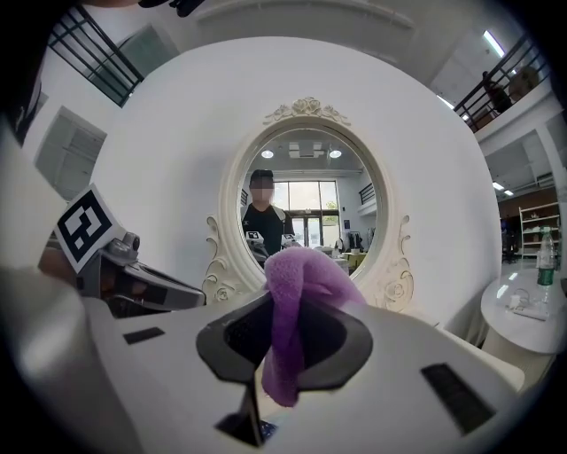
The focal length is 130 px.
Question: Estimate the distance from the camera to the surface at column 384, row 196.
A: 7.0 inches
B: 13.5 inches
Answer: B

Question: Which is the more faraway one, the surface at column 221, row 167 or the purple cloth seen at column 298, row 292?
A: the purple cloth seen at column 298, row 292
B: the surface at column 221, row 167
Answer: B

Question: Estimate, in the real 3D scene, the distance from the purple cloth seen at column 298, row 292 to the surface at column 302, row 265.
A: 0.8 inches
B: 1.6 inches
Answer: A

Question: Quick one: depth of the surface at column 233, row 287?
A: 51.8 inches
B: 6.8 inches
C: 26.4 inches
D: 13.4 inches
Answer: D

